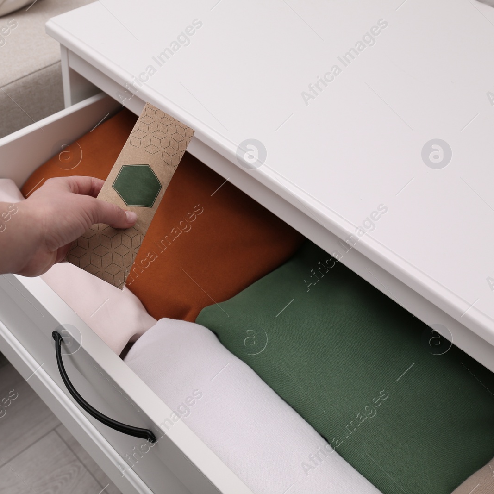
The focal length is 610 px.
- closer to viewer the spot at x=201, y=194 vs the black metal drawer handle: The black metal drawer handle
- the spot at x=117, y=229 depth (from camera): 0.573 metres
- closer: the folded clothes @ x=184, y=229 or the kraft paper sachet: The kraft paper sachet
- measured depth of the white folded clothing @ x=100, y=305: 0.648 metres
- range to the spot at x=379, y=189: 0.551 metres
